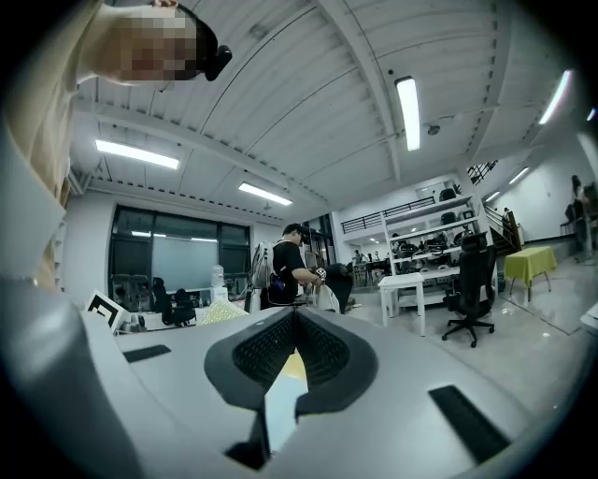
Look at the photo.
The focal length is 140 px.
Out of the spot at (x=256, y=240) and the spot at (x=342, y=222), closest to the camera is the spot at (x=256, y=240).
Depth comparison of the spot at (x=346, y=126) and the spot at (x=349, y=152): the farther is the spot at (x=349, y=152).
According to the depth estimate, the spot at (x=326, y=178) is 2.80 m from the camera.
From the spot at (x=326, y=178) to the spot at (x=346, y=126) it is 1.24 m.
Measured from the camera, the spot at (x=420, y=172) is 2.46 m away.
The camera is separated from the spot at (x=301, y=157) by 2.16 m.
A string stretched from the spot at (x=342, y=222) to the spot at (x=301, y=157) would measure 4.69 m.
